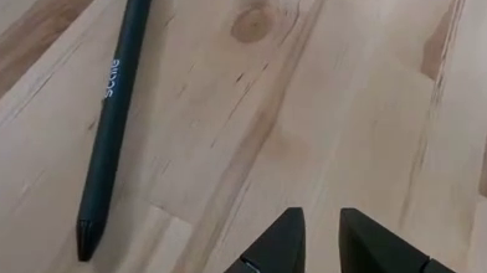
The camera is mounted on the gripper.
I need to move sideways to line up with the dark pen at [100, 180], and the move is 8.2 centimetres left.
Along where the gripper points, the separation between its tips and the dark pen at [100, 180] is 4.2 centimetres.
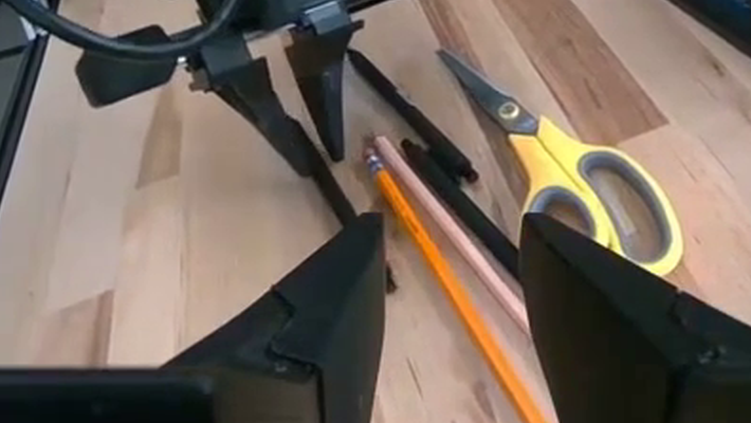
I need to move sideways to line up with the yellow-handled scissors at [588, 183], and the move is 7.5 centimetres right.
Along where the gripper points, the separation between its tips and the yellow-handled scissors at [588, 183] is 16.5 centimetres.
